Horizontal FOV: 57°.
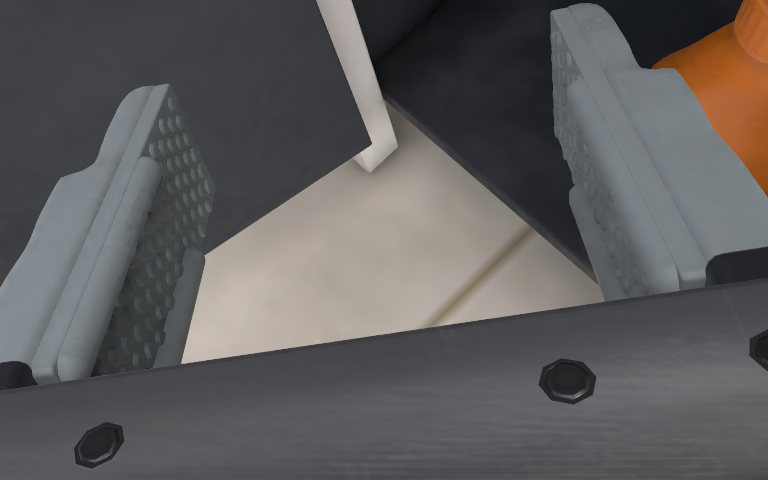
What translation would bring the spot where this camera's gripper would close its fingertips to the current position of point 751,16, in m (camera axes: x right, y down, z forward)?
(0.151, -0.061, 0.135)

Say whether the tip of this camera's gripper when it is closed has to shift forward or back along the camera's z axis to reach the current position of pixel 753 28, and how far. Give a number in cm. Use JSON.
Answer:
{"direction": "forward", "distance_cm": 13.7}

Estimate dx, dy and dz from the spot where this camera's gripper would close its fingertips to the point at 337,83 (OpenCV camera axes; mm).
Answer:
(-29, -81, 344)

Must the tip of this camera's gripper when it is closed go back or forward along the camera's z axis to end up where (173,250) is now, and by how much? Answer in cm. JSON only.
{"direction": "back", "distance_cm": 1.9}

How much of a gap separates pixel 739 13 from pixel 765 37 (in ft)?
0.07

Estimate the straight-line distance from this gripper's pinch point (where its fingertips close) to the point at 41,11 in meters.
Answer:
0.24

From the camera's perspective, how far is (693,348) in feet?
0.20

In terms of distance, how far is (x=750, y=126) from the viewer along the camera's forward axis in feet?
1.09

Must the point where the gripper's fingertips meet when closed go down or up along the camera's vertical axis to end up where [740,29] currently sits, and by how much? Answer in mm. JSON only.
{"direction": "up", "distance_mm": 60}

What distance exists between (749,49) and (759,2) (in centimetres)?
2.3

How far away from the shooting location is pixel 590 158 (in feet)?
0.39

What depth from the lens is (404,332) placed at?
0.07 meters

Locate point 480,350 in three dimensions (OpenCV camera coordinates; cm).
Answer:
(0.9, 1.0, 6.6)

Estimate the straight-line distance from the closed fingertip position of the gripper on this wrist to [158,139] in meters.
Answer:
0.04

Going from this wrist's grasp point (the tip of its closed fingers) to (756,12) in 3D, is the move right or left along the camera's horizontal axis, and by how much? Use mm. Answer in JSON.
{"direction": "right", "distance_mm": 151}

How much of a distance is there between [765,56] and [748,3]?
2.3 cm

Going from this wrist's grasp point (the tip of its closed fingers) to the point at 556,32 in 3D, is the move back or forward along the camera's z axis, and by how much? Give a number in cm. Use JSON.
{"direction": "back", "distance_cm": 1.9}

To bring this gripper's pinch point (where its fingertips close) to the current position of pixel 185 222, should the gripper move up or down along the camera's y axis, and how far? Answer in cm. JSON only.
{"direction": "down", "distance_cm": 2.5}

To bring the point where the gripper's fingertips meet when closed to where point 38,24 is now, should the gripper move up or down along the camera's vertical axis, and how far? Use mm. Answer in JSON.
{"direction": "up", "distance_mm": 71}

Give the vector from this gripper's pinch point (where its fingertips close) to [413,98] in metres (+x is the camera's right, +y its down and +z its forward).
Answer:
(0.027, -0.087, 0.430)
